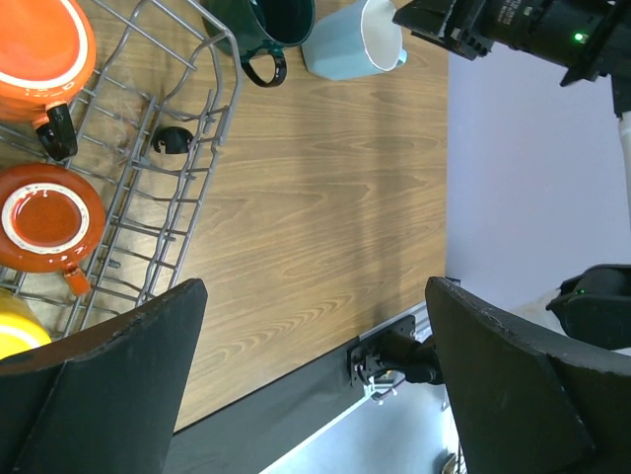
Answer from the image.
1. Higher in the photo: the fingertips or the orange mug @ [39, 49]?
the orange mug @ [39, 49]
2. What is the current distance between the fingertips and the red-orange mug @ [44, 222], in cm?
22.5
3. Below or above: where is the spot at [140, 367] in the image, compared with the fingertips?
below
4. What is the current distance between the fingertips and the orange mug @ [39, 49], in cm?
23.5
